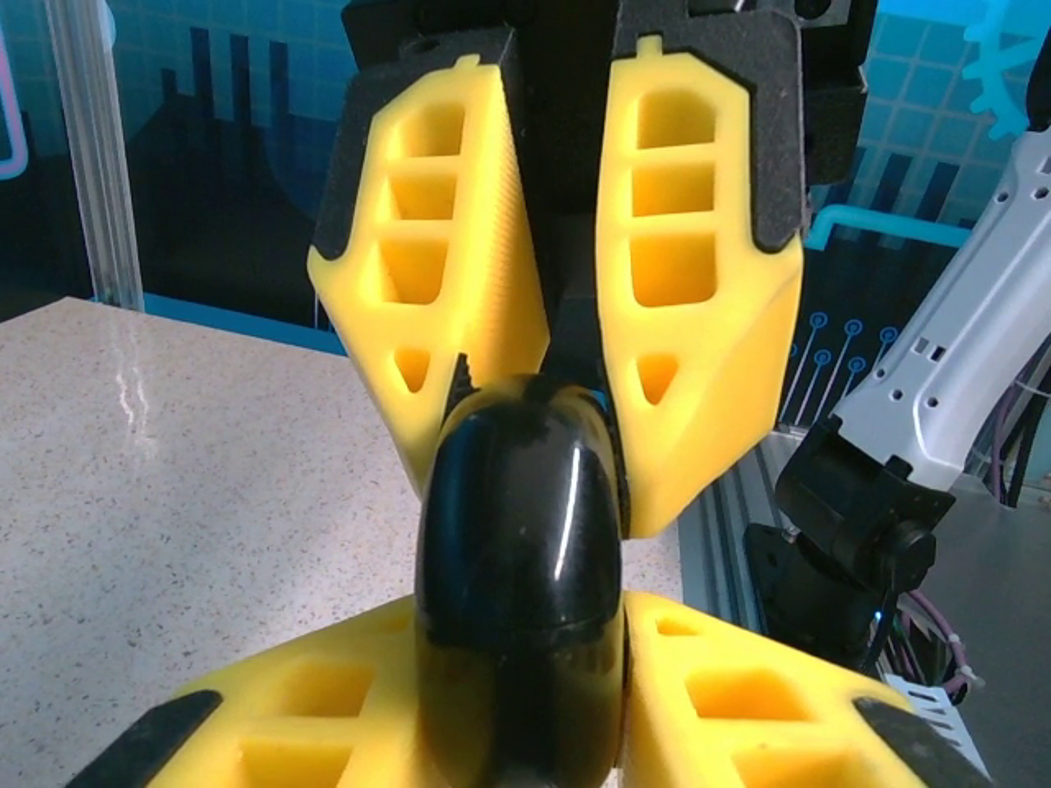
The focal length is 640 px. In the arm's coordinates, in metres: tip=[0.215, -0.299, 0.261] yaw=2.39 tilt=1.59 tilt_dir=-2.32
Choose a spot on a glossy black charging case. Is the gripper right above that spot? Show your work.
Glossy black charging case: pixel (523, 558)
Spot straight below the gripper: (534, 627)
Error right in the image ≈ -0.006 m
Error up in the image ≈ -0.025 m, ignoring height (the point only appears above the landing spot because of the viewpoint)
Image right, in the arm's axes = (cos(yaw), sin(yaw)) = (cos(2.39), sin(2.39)) = (-0.731, 0.683)
Image up, in the arm's axes = (-sin(yaw), cos(yaw)) = (-0.683, -0.731)
Move = error right × image right + error up × image up = -0.006 × (-0.731, 0.683) + (-0.025) × (-0.683, -0.731) = (0.021, 0.014) m
Goal = tip + move = (0.215, -0.299) + (0.021, 0.014) = (0.236, -0.285) m
Distance to move = √(0.021² + 0.014²) = 0.025 m
Lined up (within 0.02 m)? 0.025 ≥ 0.02, so no
